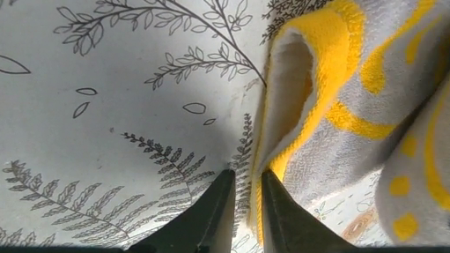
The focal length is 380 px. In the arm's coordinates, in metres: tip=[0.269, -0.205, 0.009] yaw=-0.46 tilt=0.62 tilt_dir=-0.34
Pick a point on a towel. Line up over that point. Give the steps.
Towel: at (365, 55)
Where the gripper would land: (240, 168)
Error right in the image ~ 0.042 m
Error up in the image ~ 0.045 m
Image right, in the arm's axes = (cos(yaw), sin(yaw)) = (cos(-0.46), sin(-0.46)) = (0.896, -0.444)
Image up, in the arm's axes = (-sin(yaw), cos(yaw)) = (0.444, 0.896)
Move = error right * image right + error up * image up = 0.042 * (0.896, -0.444) + 0.045 * (0.444, 0.896) = (0.058, 0.022) m
New position = tip + move = (0.269, -0.205) + (0.058, 0.022) = (0.327, -0.183) m
Length of the move = sqrt(0.058**2 + 0.022**2) = 0.062 m
Lined up to begin with (within 0.02 m)? 0.062 >= 0.02, so no
